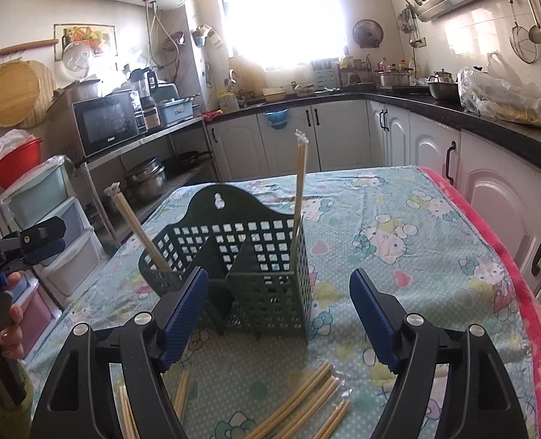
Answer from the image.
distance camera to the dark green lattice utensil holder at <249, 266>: 10.0 inches
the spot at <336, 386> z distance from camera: 7.0 inches
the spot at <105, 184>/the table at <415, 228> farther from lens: the spot at <105, 184>
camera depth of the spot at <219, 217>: 10.3 inches
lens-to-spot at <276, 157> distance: 71.0 inches
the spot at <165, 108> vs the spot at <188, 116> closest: the spot at <165, 108>
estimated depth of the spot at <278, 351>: 9.1 inches
